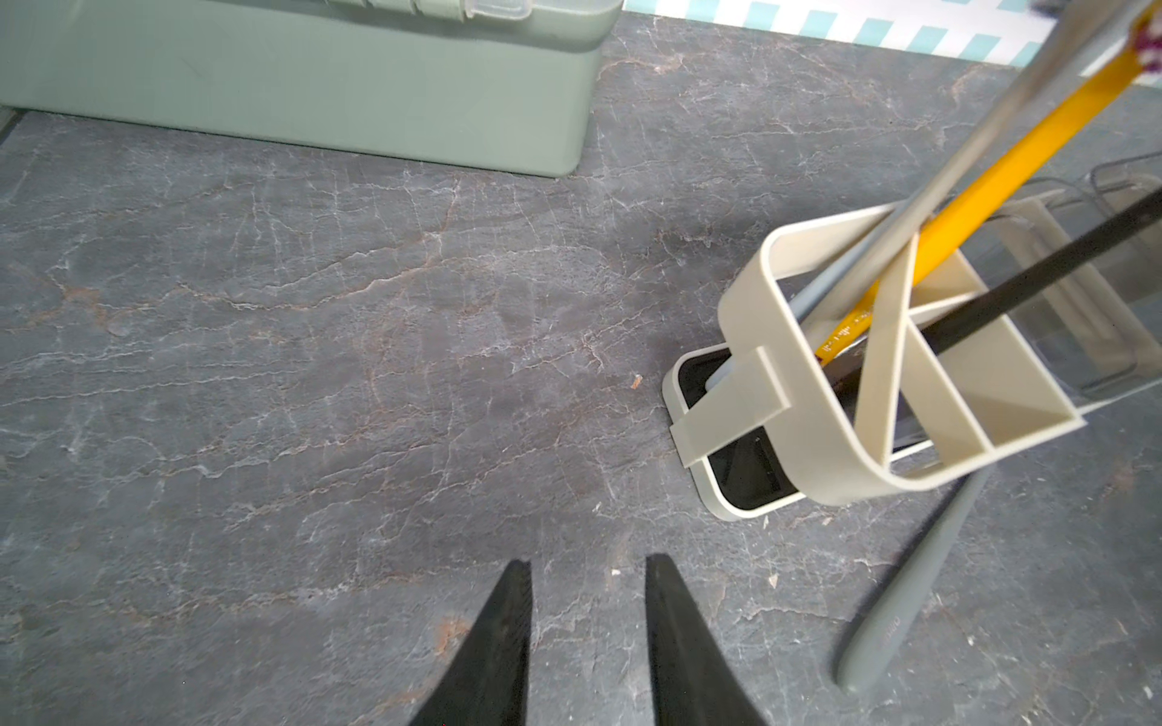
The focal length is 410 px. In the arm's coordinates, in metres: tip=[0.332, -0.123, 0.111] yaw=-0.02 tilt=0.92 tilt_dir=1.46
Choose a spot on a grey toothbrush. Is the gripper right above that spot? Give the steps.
Grey toothbrush: at (881, 633)
Where the gripper would land: (562, 571)
Gap right in the image ~ 0.145 m
Gap up in the image ~ -0.025 m
Image right, in the arm's axes = (cos(yaw), sin(yaw)) = (cos(-0.02), sin(-0.02)) = (1.000, -0.020)
Image up, in the arm's axes = (-sin(yaw), cos(yaw)) = (0.020, 1.000)
Move = gap right * image right + gap up * image up = 0.145 * (1.000, -0.020) + (-0.025) * (0.020, 1.000) = (0.144, -0.028) m
Target = tip + move = (0.332, -0.123) + (0.144, -0.028) = (0.476, -0.151) m
Length of the move = sqrt(0.144**2 + (-0.028)**2) = 0.147 m
Lined up (within 0.02 m)? 0.147 >= 0.02, so no
